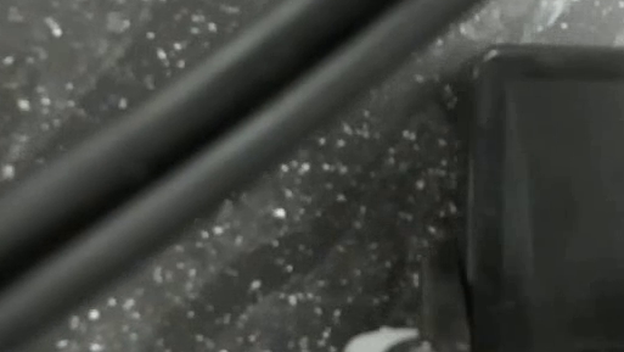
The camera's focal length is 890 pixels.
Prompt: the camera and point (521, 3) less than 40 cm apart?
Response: Yes

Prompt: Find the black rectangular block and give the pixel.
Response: (611, 244)

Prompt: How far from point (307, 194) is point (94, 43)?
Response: Going straight from point (94, 43) to point (307, 194) covers 5.0 cm.

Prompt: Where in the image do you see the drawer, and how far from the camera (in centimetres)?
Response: I can't tell, because I don't see any drawer.

